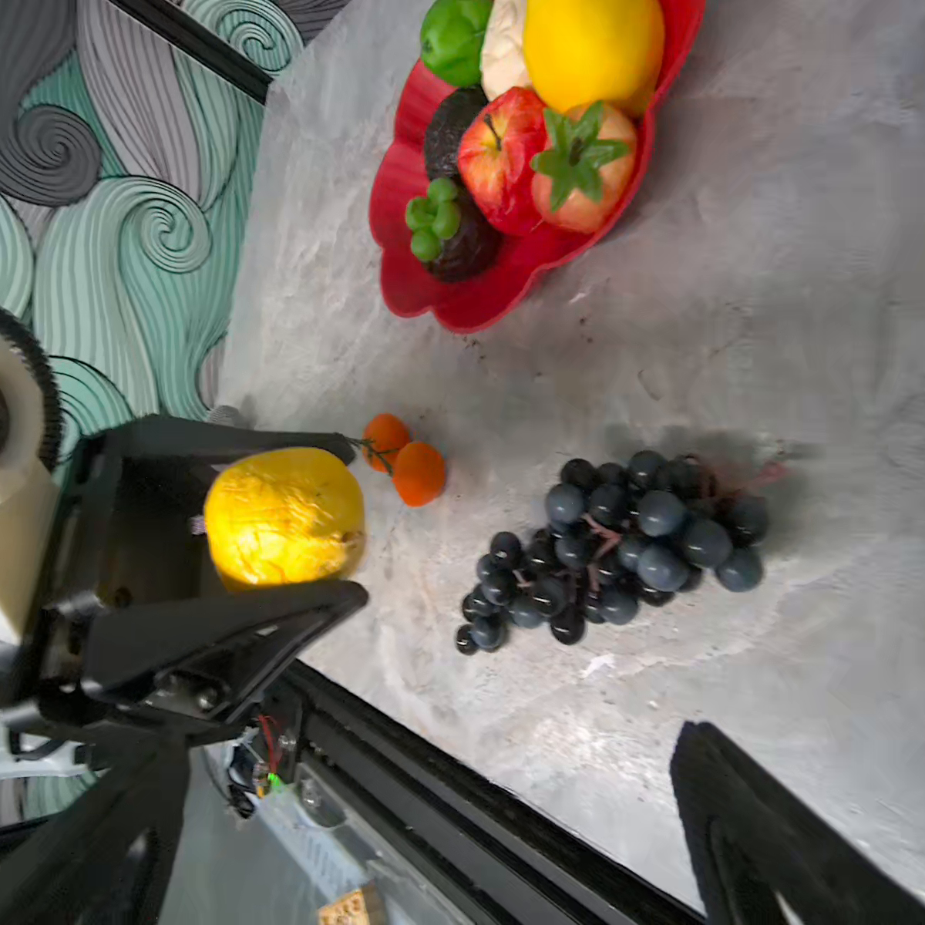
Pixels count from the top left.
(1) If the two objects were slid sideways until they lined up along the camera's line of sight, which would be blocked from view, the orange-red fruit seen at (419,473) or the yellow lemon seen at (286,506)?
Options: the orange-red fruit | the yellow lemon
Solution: the orange-red fruit
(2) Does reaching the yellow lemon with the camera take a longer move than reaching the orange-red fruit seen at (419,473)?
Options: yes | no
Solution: no
